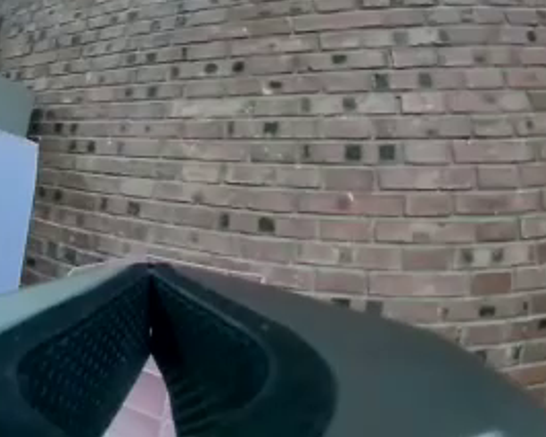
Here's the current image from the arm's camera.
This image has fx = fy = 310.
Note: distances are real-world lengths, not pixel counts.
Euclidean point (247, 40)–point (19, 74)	943 millimeters
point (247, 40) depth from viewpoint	778 millimeters
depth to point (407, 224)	766 millimeters
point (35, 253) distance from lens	851 millimeters
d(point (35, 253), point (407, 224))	1067 millimeters
